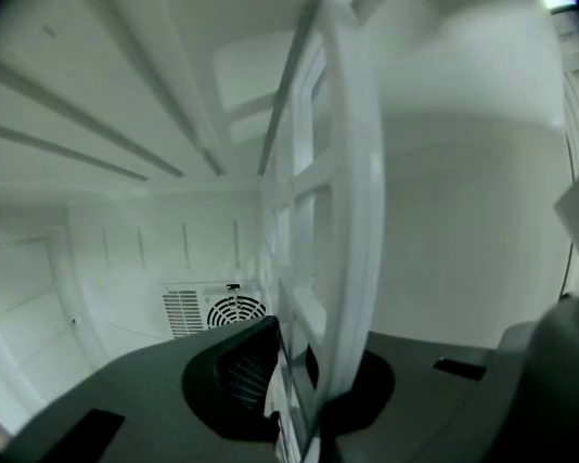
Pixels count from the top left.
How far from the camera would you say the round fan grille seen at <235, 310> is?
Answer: ~7.0 in
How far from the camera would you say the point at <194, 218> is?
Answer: ~6.7 in
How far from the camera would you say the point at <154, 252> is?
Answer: ~6.3 in
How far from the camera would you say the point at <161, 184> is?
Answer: ~6.1 in
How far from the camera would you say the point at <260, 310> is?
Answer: ~7.2 in
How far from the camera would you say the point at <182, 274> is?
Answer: ~6.7 in
